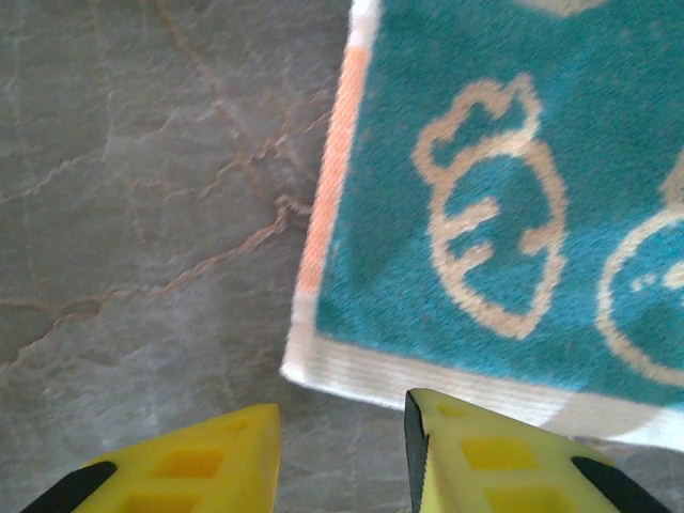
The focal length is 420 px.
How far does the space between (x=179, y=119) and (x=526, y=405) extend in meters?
0.117

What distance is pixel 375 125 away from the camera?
10.5cm

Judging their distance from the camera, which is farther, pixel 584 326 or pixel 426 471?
pixel 584 326

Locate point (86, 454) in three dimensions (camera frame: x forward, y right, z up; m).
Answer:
(0.113, -0.068, -0.053)

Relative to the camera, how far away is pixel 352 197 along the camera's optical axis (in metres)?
0.107

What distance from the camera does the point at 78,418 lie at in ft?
0.366

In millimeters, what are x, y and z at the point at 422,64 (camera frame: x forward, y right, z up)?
(104, 21, 48)

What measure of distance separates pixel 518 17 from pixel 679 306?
86 millimetres

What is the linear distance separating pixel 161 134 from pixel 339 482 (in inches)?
4.09

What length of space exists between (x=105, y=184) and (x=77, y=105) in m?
0.020

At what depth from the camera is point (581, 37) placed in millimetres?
104

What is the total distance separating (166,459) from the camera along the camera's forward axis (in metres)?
0.066

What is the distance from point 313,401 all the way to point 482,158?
7.8 cm

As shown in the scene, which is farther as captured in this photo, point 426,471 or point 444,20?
point 444,20

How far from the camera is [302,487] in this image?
0.381 feet

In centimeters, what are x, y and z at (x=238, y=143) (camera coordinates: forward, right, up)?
(10.5, -2.4, 2.8)

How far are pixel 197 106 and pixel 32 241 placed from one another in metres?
0.054

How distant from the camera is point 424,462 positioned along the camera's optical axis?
2.86 inches

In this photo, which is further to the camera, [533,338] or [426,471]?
[533,338]

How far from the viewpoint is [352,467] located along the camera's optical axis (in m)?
0.116

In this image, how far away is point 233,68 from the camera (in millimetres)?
102
